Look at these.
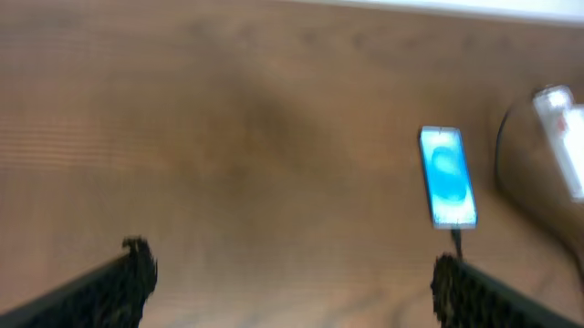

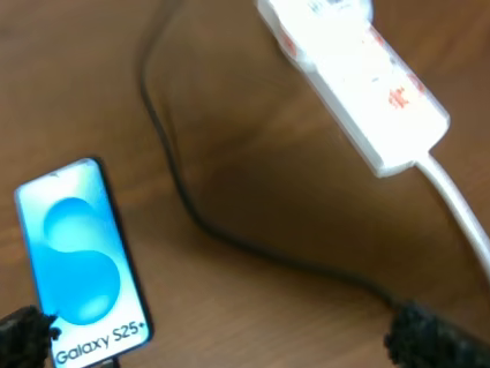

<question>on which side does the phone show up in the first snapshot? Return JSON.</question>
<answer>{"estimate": "right"}</answer>
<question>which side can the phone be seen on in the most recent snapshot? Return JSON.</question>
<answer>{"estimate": "left"}</answer>
